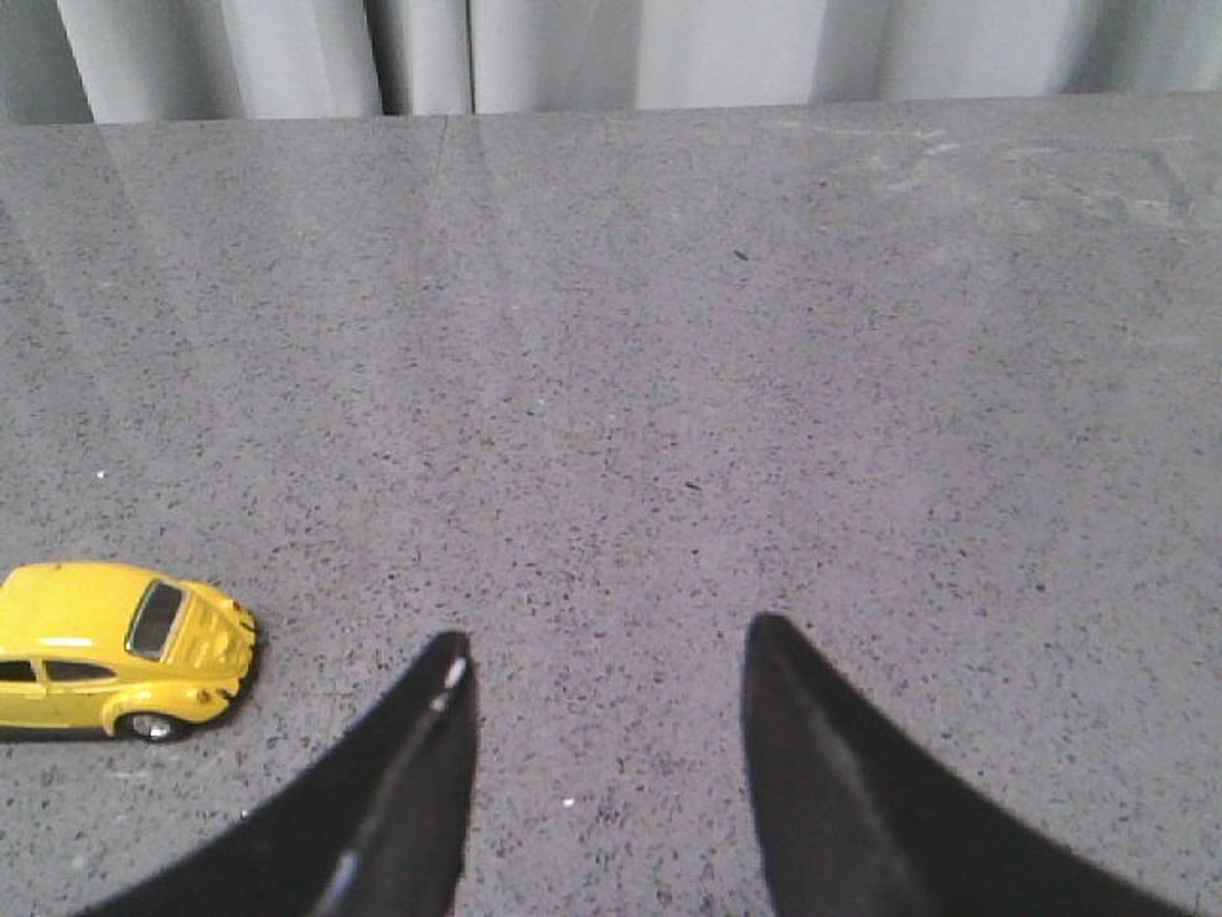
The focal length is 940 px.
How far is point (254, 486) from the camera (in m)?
0.36
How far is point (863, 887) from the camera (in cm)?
6.8
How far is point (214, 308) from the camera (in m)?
0.46
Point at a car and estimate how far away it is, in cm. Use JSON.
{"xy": [111, 648], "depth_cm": 26.8}
